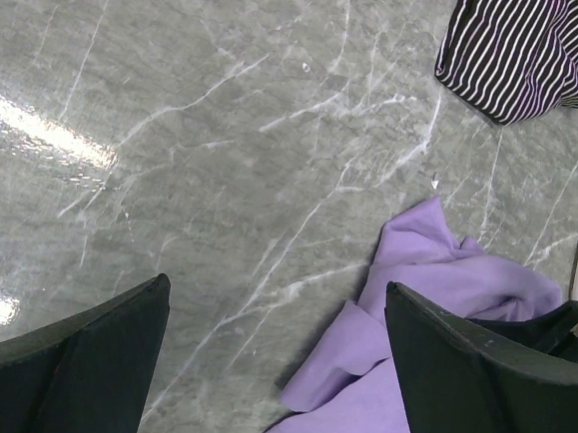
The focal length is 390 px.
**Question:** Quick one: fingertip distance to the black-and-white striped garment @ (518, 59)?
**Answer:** Approx. 40.5 centimeters.

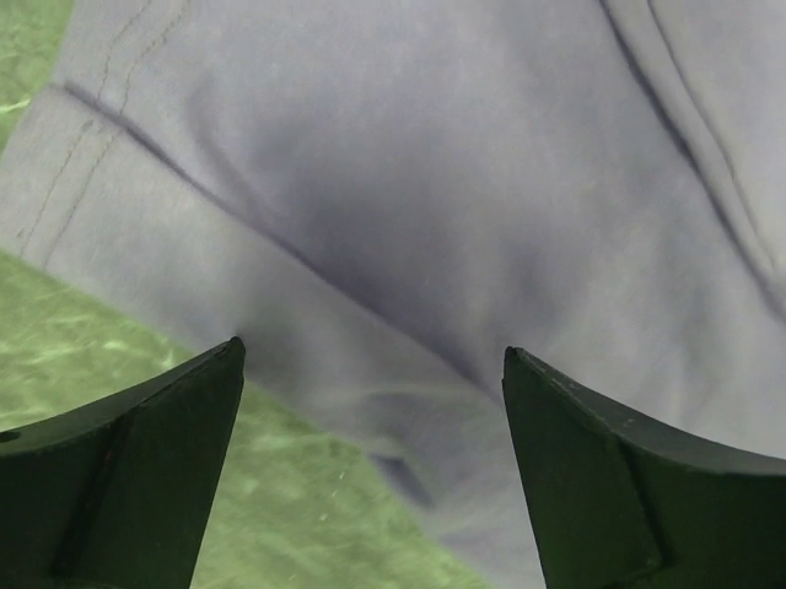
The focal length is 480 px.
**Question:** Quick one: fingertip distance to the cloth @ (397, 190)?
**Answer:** Approx. 5.0 centimeters.

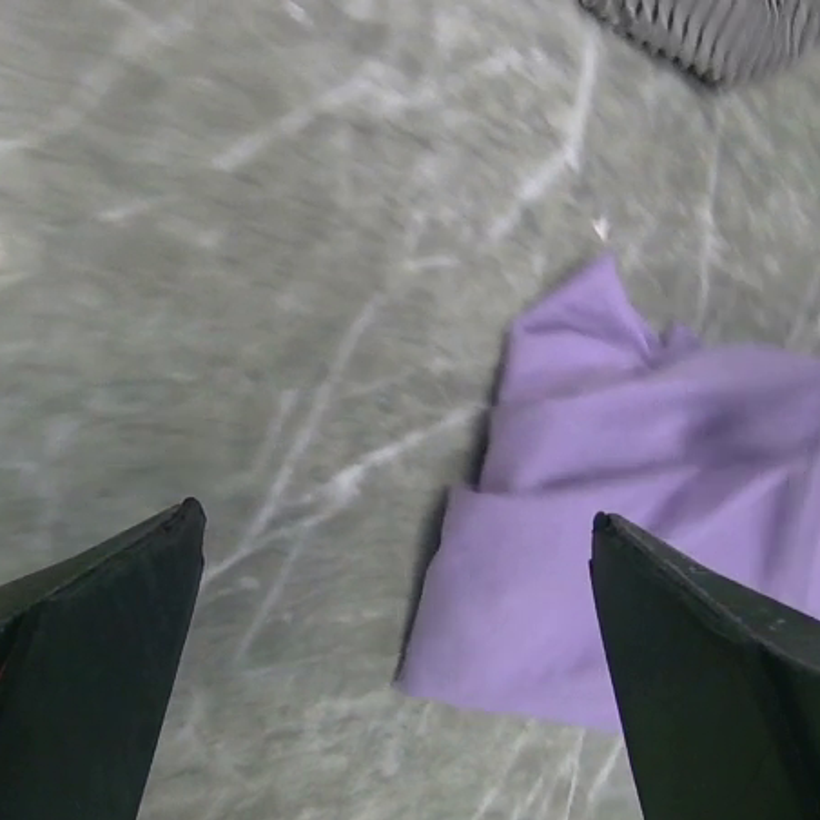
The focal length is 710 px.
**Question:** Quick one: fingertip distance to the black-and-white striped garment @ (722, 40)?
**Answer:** Approx. 35.4 centimeters.

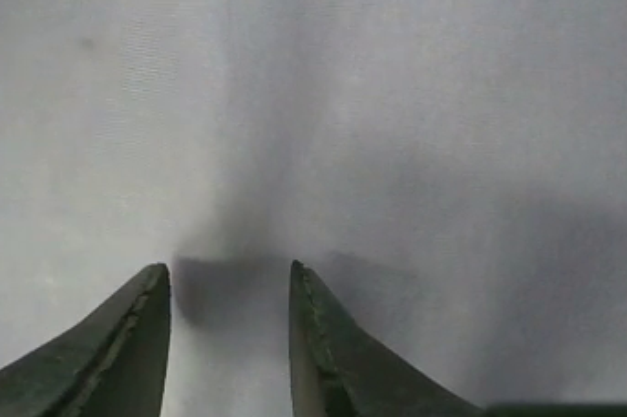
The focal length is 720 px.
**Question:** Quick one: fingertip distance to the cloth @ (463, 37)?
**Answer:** Approx. 6.8 centimeters.

